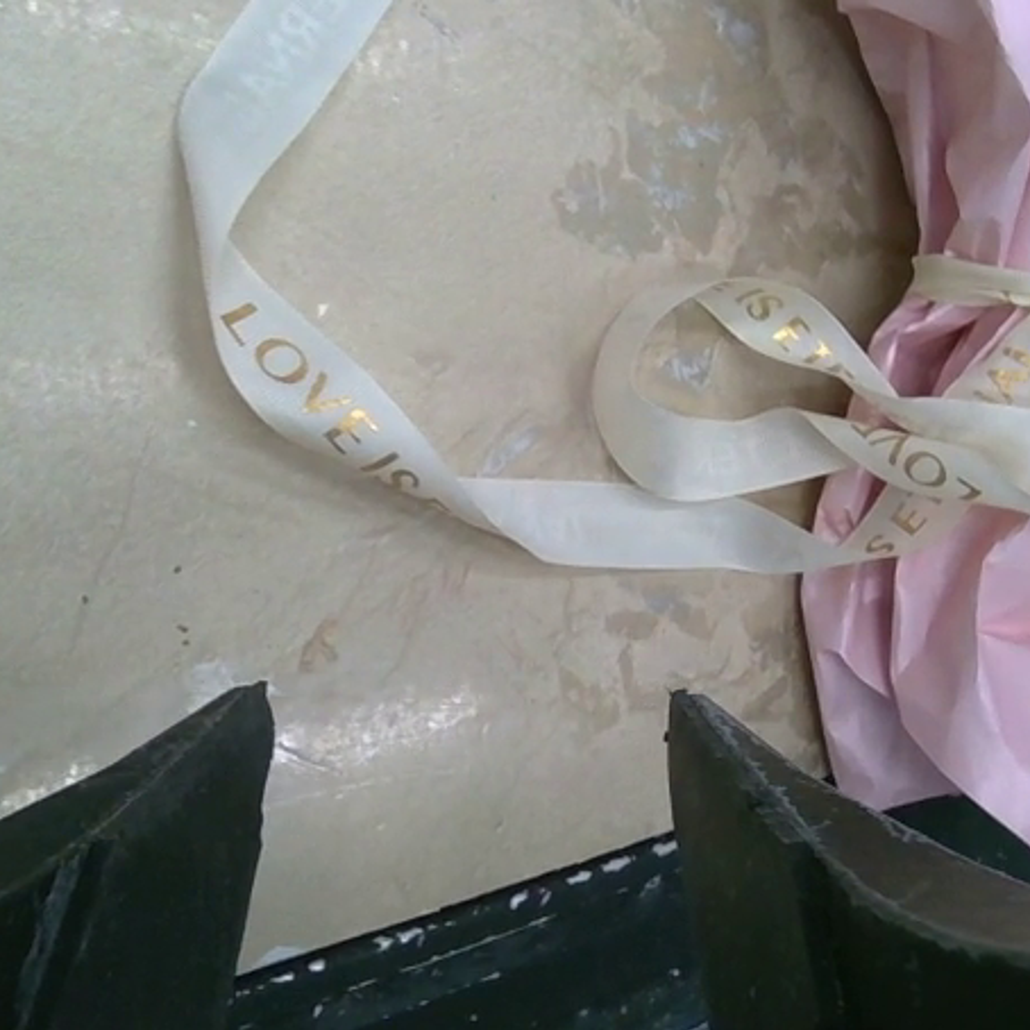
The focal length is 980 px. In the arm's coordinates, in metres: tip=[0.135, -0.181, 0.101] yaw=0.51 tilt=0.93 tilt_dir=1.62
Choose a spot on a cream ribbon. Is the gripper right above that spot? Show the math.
Cream ribbon: at (341, 432)
Spot straight below the gripper: (273, 640)
Offset right in the image: about 0.008 m
Offset up in the image: about 0.047 m
Image right, in the arm's axes = (cos(yaw), sin(yaw)) = (cos(0.51), sin(0.51)) = (0.873, 0.488)
Image up, in the arm's axes = (-sin(yaw), cos(yaw)) = (-0.488, 0.873)
Move = offset right * image right + offset up * image up = 0.008 * (0.873, 0.488) + 0.047 * (-0.488, 0.873) = (-0.016, 0.045) m
Goal = tip + move = (0.135, -0.181) + (-0.016, 0.045) = (0.119, -0.136) m
Length of the move = sqrt((-0.016)^2 + 0.045^2) = 0.048 m
Lined up (within 0.02 m)? 0.048 >= 0.02, so no
